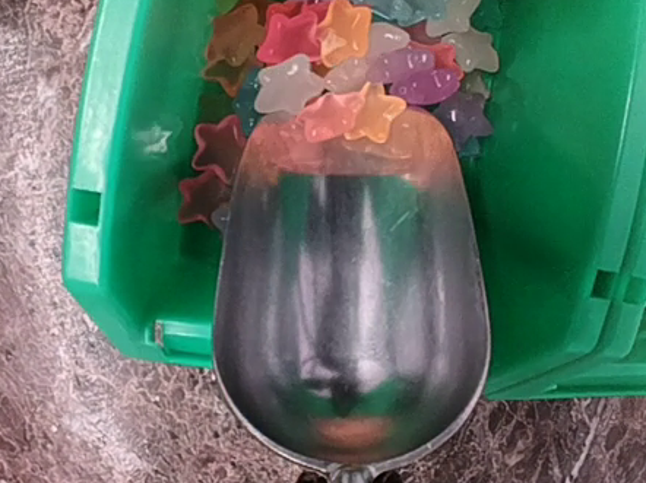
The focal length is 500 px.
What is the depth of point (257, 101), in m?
0.136
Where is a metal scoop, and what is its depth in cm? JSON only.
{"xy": [351, 326], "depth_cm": 9.8}
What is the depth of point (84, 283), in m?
0.091
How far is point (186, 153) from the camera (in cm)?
13.9
